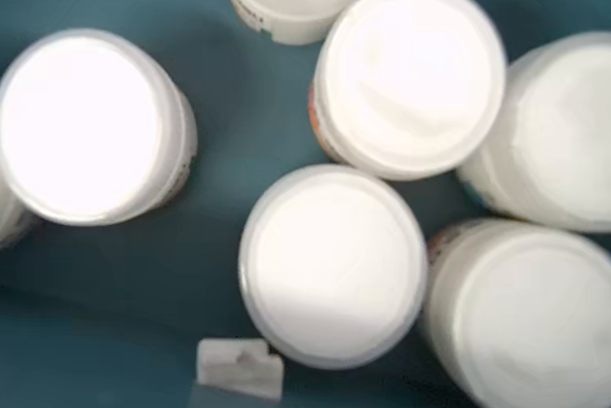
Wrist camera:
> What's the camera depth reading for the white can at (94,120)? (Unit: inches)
4
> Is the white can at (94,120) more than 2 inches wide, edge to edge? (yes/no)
No
